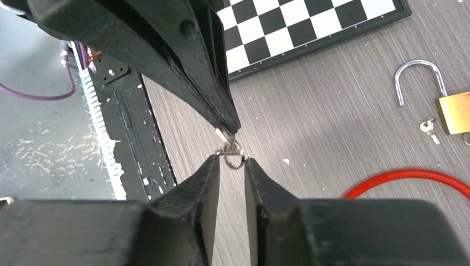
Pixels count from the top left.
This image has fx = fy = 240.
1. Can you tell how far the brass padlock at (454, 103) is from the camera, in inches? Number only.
12.1
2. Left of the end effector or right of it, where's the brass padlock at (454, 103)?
right
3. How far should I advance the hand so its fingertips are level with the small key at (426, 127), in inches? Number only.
5.2
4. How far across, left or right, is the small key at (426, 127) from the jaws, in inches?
10.4 to the right
